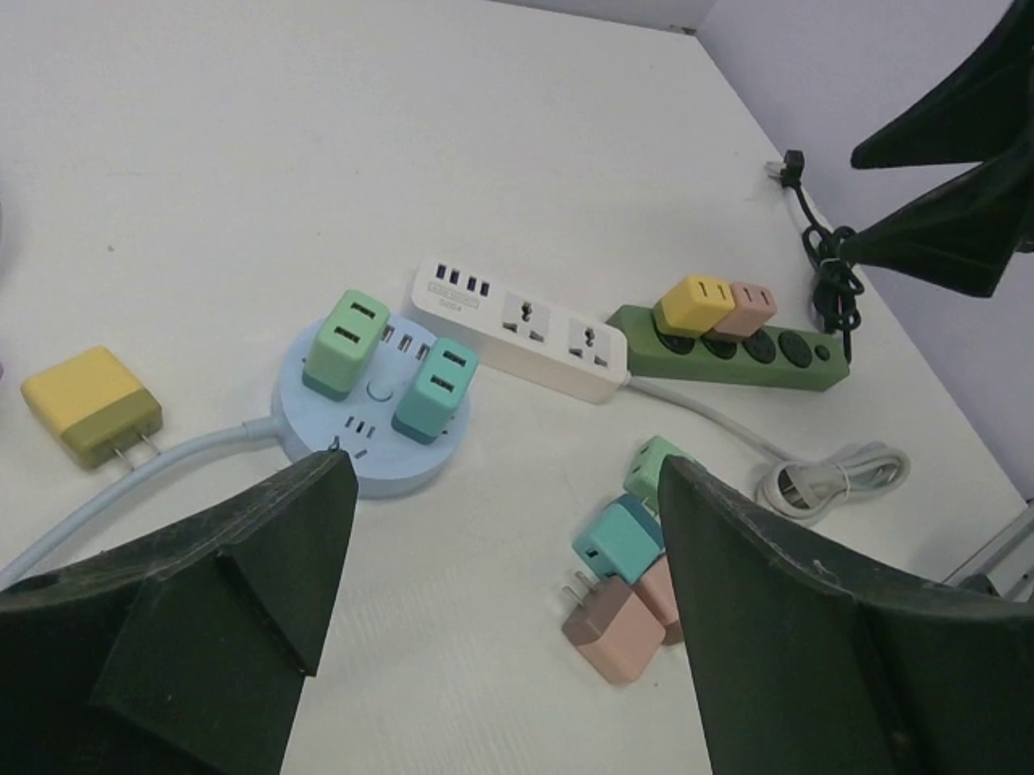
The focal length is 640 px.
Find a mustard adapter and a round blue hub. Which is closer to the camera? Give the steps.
Mustard adapter: at (89, 406), depth ≈ 28.5 cm
Round blue hub: at (375, 412), depth ≈ 34.4 cm
Compare the depths: 28.5 < 34.4
Closer to the camera: mustard adapter
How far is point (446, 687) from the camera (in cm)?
32.1
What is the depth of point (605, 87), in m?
0.675
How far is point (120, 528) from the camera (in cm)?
29.2
